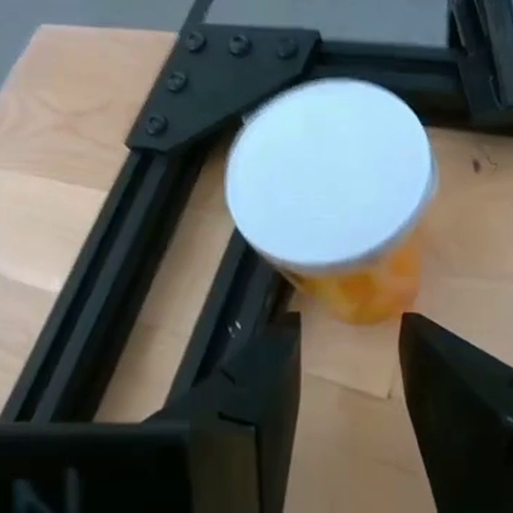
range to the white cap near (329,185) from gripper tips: 1.5 inches
